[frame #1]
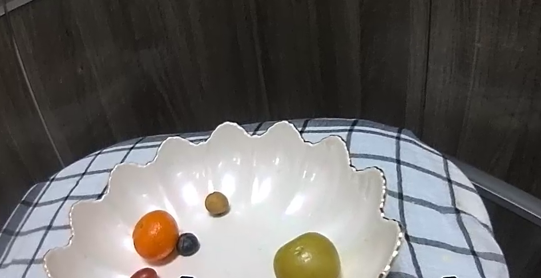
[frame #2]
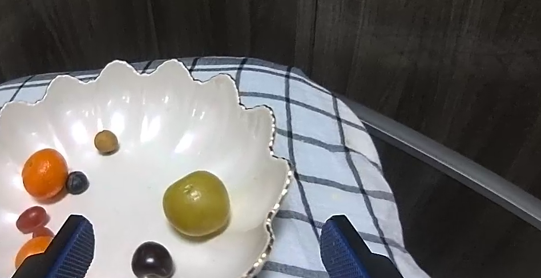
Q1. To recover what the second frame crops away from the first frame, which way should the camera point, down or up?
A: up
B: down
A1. A

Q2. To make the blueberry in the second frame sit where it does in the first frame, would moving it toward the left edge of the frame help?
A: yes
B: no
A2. B

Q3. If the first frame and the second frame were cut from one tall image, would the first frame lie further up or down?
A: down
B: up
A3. B

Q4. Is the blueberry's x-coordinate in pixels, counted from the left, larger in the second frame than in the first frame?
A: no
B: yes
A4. A

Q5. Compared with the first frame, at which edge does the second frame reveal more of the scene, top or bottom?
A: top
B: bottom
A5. B

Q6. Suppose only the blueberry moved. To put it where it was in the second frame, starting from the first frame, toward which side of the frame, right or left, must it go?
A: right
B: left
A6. B

